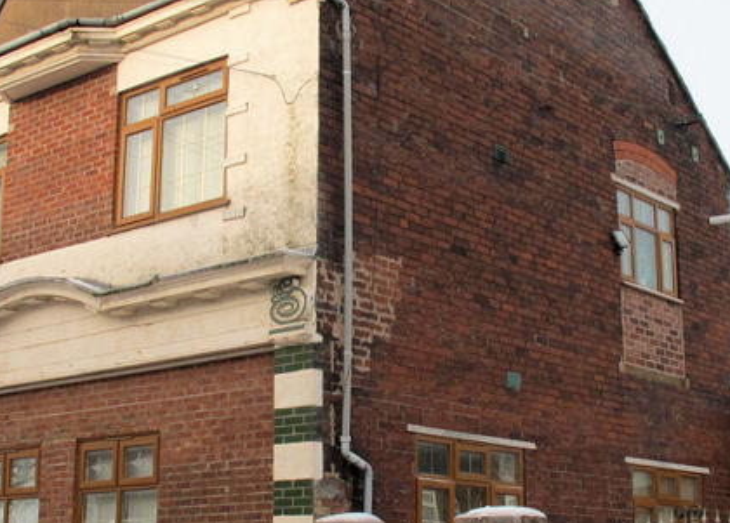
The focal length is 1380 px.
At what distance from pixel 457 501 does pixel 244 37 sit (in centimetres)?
523

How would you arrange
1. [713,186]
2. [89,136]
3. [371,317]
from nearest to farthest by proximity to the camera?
[371,317] → [89,136] → [713,186]

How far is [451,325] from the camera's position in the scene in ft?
47.3

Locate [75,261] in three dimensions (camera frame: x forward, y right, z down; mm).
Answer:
(15348, -3196, 0)

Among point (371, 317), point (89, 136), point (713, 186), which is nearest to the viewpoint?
point (371, 317)

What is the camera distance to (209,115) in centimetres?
1450

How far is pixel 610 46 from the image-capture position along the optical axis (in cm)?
1839

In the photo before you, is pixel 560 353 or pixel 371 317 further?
pixel 560 353

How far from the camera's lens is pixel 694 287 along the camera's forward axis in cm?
1909

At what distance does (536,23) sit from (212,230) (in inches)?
214

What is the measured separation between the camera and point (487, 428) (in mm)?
14639

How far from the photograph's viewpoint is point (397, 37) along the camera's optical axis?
1465cm

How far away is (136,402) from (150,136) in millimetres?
2940

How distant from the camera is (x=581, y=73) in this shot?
17.6 m

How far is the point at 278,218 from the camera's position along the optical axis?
13.3 metres

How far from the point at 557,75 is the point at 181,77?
16.1 ft

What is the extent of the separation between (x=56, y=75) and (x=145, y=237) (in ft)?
8.72

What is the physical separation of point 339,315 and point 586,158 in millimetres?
5553

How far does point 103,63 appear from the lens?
15.6m

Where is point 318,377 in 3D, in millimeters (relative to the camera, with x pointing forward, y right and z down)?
(12495, -415, 1051)

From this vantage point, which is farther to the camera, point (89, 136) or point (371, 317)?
point (89, 136)

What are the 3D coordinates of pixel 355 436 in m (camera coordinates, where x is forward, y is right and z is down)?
(12.84, -0.09, 1.63)
